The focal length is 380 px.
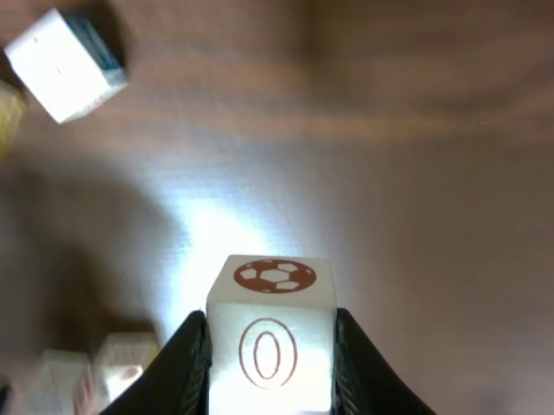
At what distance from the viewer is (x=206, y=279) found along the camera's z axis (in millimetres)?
229

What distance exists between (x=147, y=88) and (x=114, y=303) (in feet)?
0.444

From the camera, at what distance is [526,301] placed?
0.245 meters

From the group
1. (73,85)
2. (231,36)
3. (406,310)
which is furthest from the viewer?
(406,310)

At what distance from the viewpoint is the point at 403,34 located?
0.595 feet

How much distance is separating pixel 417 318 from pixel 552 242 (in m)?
0.092

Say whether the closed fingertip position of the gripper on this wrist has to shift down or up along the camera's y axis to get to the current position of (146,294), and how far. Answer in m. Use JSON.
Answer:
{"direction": "down", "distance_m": 0.020}

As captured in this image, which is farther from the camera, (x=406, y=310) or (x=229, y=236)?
(x=406, y=310)

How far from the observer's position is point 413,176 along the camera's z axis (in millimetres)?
209

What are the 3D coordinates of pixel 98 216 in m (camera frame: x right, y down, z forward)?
(-0.102, 0.005, 0.210)

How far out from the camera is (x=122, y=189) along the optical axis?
0.205 m

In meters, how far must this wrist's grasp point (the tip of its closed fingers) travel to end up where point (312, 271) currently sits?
0.023

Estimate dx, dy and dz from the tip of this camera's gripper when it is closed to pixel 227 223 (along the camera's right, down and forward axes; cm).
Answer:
(-2.5, -2.5, 12.0)

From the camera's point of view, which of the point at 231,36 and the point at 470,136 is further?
the point at 470,136

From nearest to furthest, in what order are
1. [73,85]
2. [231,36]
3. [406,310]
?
[73,85] → [231,36] → [406,310]

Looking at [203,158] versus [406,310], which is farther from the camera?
[406,310]

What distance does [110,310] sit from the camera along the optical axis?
0.235 m

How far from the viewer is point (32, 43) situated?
150 millimetres

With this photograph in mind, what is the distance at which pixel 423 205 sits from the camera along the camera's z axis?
216mm

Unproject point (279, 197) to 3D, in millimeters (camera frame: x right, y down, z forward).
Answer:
(1, -5, 211)

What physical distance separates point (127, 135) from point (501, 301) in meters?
0.249

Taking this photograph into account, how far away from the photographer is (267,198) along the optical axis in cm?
21.1

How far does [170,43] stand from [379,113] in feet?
0.361

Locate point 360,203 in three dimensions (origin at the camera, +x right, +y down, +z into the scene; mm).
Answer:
(47, -2, 214)

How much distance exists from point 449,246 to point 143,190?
18.2 centimetres

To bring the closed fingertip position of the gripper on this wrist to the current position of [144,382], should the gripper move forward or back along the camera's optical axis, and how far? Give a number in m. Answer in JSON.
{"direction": "back", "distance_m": 0.032}
